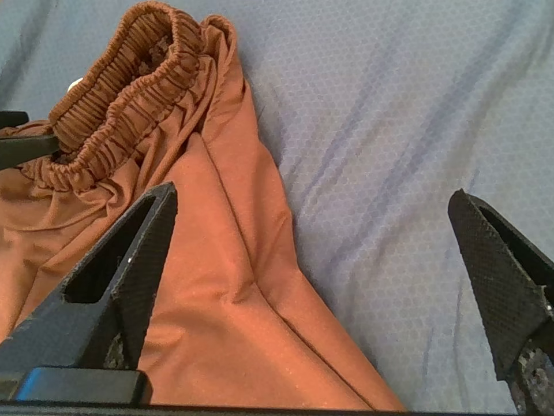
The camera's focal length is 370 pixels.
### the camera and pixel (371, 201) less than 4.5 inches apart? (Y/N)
N

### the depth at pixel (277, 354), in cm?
Somewhere near 24.5 centimetres.

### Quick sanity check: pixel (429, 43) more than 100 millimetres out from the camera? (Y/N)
Y

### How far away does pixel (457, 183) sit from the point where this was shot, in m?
Its depth is about 0.269 metres.

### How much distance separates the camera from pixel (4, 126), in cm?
The camera is 32.5 centimetres from pixel (4, 126).

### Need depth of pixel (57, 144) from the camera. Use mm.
Somewhere near 296 millimetres.

